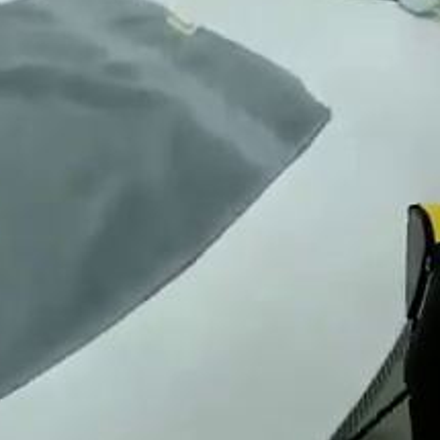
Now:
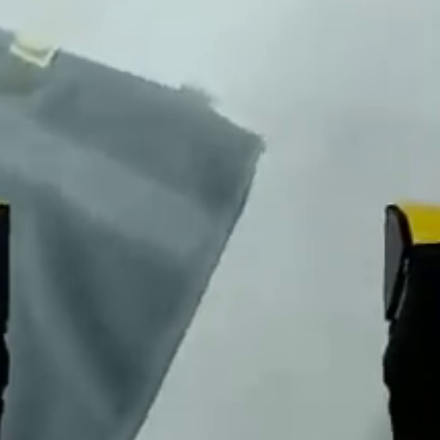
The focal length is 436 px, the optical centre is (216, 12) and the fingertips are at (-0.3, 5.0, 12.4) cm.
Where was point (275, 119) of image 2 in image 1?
[344, 104]
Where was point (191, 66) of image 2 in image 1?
[294, 59]
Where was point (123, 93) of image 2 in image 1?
[242, 61]
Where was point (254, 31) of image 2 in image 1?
[345, 49]
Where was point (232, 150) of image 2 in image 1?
[309, 113]
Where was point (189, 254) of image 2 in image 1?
[262, 165]
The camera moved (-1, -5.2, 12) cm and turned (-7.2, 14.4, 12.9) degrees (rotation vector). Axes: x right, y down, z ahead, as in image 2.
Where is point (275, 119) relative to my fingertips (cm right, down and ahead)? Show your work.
In image 1: (344, 104)
Lens distortion: small
Corrected for the turn = (344, 104) rotated by (7.2, -14.4, -12.9) degrees = (241, 28)
Disparity in y = 28 − 119 = -91 px
Pixels from centre = 28 − 12 = 16 px
Depth = (focal length × move down − pixels from centre × move ahead) / disparity = (436 × (-5.2) − 16 × 12) / (-91) = (-2267.2 − 192) / (-91) = -2459.2 / (-91) = 27.0 cm
Right of the camera ≈ 3.8 cm
Down from the camera ≈ 6.8 cm
From the fingertips = (right, down, depth) − fingertips = (3.8, 6.8, 27.0) − (-0.3, 5.0, 12.4) = (4.1, 1.8, 14.6) cm
Between the fingers? no
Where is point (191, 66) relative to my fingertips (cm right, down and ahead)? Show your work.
In image 1: (294, 59)
Lens distortion: small
Corrected for the turn = (294, 59) rotated by (7.2, -14.4, -12.9) degrees = (186, -2)
Disparity in y = -2 − 66 = -68 px
Pixels from centre = -2 − 12 = -14 px
Depth = (focal length × move down − pixels from centre × move ahead) / disparity = (436 × (-5.2) − (-14) × 12) / (-68) = (-2267.2 − (-168)) / (-68) = -2099.2 / (-68) = 30.9 cm
Right of the camera = (x − centre x) × depth / focal length = (191 − 216) × 30.9 / 436 = -1.8 cm
Down from the camera = (y − centre y) × depth / focal length = (66 − 12) × 30.9 / 436 = 3.8 cm
From the fingertips = (right, down, depth) − fingertips = (-1.8, 3.8, 30.9) − (-0.3, 5.0, 12.4) = (-1.5, -1.2, 18.5) cm
Between the fingers? no
